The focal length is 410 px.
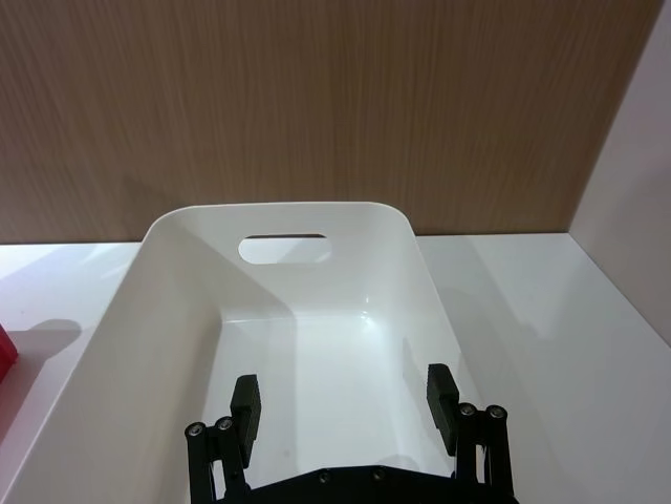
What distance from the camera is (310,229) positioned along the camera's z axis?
343 millimetres

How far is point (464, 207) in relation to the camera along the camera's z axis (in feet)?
1.589

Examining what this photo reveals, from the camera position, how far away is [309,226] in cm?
34.1

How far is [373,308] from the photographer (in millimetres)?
379

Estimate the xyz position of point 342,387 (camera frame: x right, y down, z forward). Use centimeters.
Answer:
(0.7, 11.0, 33.4)

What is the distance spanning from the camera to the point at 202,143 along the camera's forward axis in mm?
425

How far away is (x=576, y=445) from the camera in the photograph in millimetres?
293

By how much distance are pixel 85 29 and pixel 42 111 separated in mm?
97

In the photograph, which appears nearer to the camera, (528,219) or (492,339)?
(492,339)

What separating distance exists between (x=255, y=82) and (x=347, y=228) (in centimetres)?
17.3

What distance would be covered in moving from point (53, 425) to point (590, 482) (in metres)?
0.316

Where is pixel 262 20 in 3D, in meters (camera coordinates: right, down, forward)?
(-0.062, -0.203, 0.359)

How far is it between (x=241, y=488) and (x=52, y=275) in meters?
0.433

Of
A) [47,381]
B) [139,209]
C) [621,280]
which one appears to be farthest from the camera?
[139,209]

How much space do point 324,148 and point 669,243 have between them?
0.330 meters

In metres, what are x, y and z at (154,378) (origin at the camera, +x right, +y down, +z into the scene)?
(-0.104, 0.073, 0.239)

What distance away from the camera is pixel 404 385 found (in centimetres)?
31.9

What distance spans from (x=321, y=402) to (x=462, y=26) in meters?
0.347

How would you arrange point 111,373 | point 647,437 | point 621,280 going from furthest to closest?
1. point 621,280
2. point 647,437
3. point 111,373

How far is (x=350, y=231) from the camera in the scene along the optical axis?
0.344 metres

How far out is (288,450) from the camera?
294 millimetres

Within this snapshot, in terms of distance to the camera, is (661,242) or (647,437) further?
(661,242)
